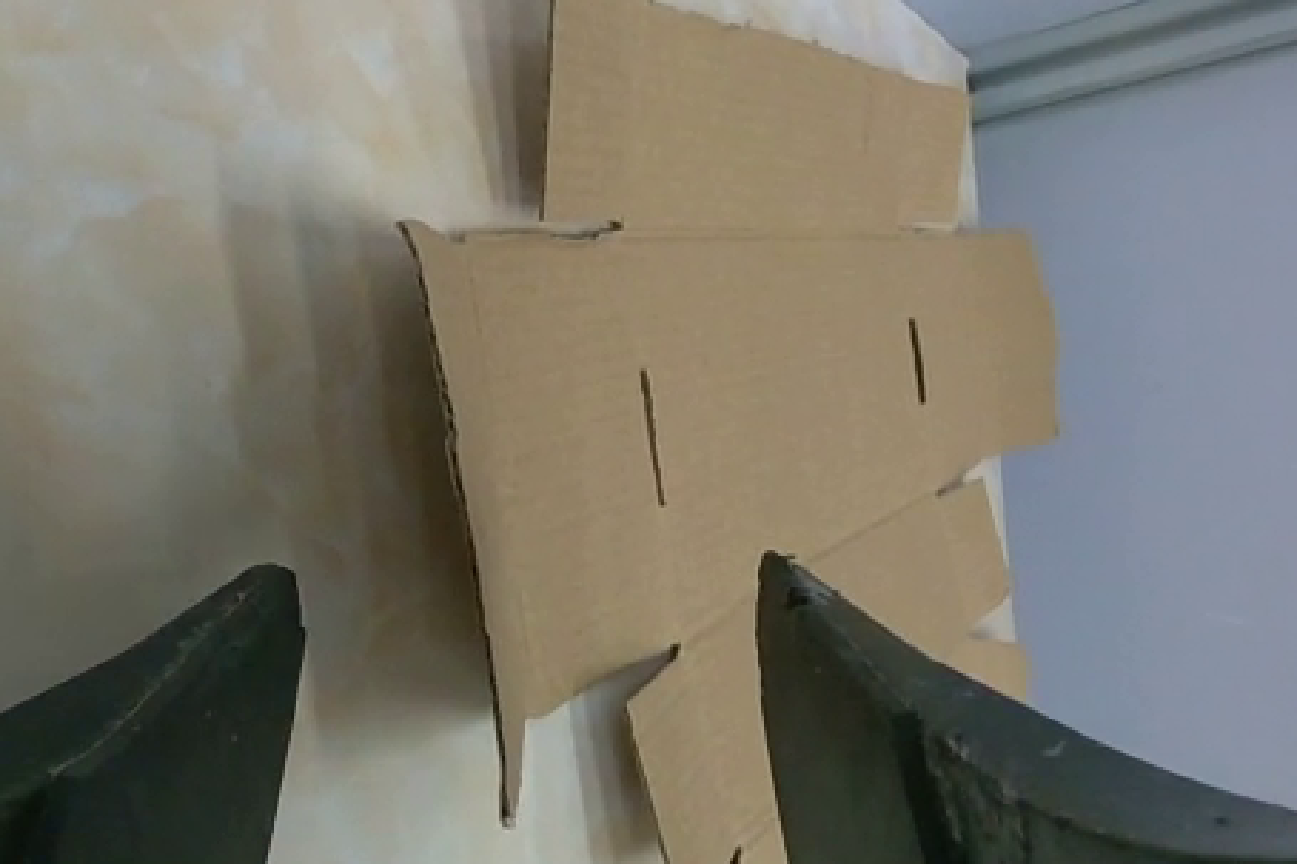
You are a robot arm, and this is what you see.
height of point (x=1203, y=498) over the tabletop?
2.4 inches
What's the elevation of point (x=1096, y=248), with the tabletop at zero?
1.2 inches
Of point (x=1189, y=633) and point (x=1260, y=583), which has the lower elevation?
point (x=1189, y=633)
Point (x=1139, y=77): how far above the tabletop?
2.1 inches
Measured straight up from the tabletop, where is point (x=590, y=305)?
0.0 inches
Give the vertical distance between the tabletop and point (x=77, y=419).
0.0 inches
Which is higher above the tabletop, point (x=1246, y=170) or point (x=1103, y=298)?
point (x=1246, y=170)
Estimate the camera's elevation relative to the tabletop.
5.2 inches
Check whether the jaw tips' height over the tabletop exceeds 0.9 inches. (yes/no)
yes
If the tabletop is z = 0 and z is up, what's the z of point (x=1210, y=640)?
2.4 inches
